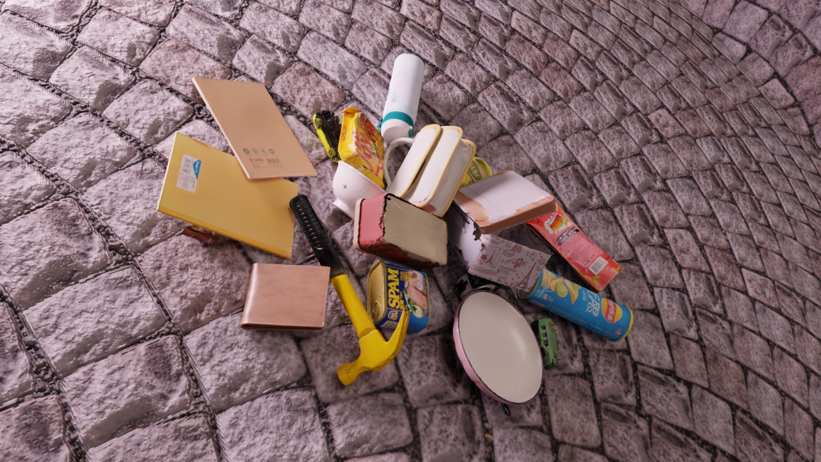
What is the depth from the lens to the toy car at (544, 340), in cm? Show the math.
Opposite edges: (540, 318), (554, 366)
True size across the view ≈ 8.6 cm
Size in the image = √((554 − 540)² + (366 − 318)²) = 50 px
Focal length ≈ 590 px
Distance from the camera = focal length × true size / size in the image = 590 × 8.6 / 50 = 101.5 cm
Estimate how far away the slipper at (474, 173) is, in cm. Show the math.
Opposite edges: (459, 186), (493, 172)
True size across the view ≈ 6.9 cm
Size in the image = √((493 − 459)² + (186 − 172)²) = 37 px
Distance from the camera = focal length × true size / size in the image = 590 × 6.9 / 37 = 110.0 cm
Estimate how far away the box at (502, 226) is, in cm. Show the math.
Opposite edges: (511, 170), (511, 287)
True size across the view ≈ 19.8 cm
Size in the image = 287 − 170 = 117 px
Distance from the camera = focal length × true size / size in the image = 590 × 19.8 / 117 = 99.8 cm
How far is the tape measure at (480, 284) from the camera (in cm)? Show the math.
Opposite edges: (456, 292), (498, 284)
True size across the view ≈ 7.3 cm
Size in the image = √((498 − 456)² + (292 − 284)²) = 43 px
Distance from the camera = focal length × true size / size in the image = 590 × 7.3 / 43 = 100.2 cm
